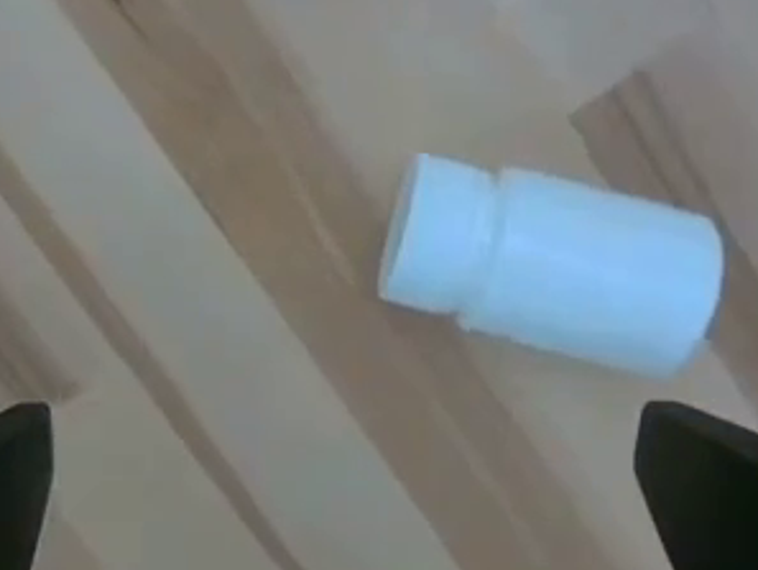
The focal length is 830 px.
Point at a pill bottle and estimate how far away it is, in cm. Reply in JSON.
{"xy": [549, 264], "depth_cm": 18.0}
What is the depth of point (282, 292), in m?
0.224
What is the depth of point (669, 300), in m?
0.178
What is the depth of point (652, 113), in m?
0.209
